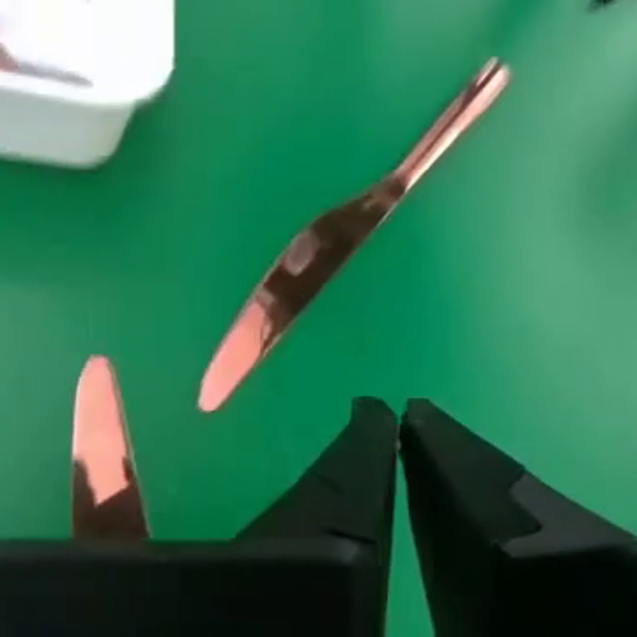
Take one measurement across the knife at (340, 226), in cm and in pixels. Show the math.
Physical size ≈ 1.8 cm
Endpoints: (326, 213), (360, 243)
Size in pixels = √((360 − 326)² + (243 − 213)²) = 45 px
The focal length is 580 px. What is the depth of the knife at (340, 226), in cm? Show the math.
Depth = focal length × physical size ÷ size in pixels = 580 × 1.8 ÷ 45 = 23.2 cm
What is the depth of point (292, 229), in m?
0.213
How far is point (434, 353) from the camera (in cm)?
22.0
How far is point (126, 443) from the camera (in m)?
0.163
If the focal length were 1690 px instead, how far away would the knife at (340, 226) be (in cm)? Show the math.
Depth = focal length × physical size ÷ size in pixels = 1690 × 1.8 ÷ 45 = 67.6 cm
